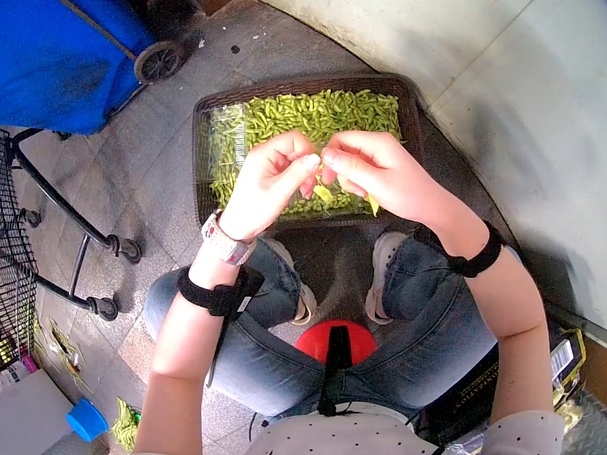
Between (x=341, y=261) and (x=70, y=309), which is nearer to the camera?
(x=341, y=261)

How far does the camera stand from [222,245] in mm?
230

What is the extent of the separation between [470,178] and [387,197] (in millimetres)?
713

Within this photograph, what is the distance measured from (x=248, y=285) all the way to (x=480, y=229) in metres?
0.27

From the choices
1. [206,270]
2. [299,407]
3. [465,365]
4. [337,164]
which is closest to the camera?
[337,164]

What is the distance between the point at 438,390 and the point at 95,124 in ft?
4.86

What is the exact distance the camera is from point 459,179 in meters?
0.71

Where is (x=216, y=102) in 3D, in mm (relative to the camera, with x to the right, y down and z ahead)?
(-250, -371, 664)

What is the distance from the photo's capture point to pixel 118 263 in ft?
2.67

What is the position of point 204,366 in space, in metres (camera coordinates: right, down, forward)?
(-0.116, 0.163, 0.257)

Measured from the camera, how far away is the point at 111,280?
2.747 ft

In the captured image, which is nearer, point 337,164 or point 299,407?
point 337,164

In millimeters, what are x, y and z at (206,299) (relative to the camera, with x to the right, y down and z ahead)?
(-100, 74, 245)

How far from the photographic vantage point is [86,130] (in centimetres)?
82.8

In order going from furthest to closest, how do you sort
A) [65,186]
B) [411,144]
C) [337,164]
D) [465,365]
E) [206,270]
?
[65,186] → [411,144] → [465,365] → [206,270] → [337,164]

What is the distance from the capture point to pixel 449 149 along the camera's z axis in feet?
2.32

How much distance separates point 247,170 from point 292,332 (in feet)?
2.15

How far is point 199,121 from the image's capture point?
25.86 inches

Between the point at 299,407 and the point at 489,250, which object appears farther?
the point at 299,407

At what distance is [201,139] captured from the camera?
67.2 centimetres

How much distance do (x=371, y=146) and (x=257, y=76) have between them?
0.73 meters

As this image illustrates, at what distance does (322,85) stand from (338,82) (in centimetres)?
4.6

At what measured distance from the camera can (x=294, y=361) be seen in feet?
1.35
